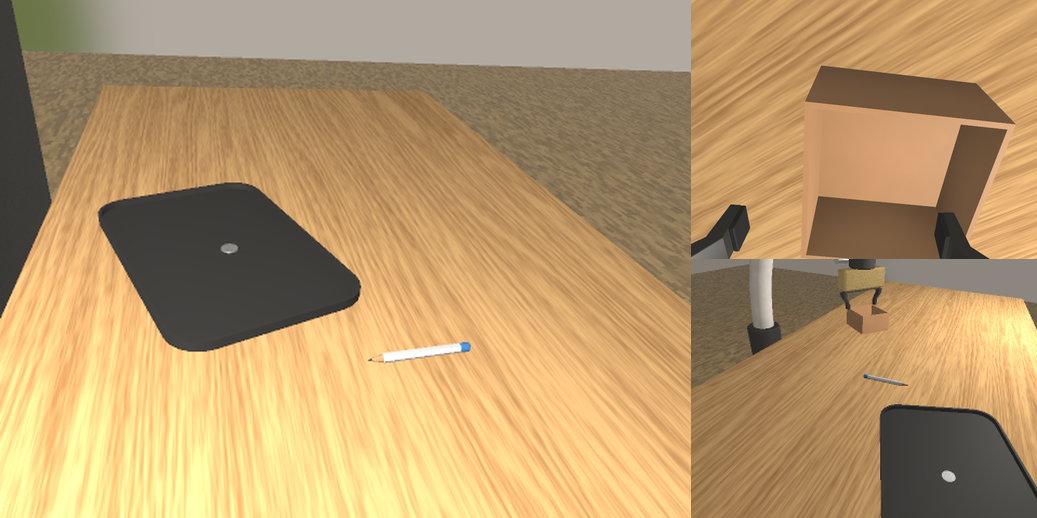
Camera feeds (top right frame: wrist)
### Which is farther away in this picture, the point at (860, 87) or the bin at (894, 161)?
That's the bin at (894, 161).

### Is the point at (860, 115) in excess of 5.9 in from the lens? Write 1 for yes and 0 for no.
1

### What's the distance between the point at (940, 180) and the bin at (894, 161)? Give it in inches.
approx 1.5 in

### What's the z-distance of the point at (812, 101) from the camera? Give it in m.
Approximately 0.129 m.

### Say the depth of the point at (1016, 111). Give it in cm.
That's 19.0 cm.

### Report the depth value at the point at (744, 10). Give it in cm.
That's 16.2 cm.

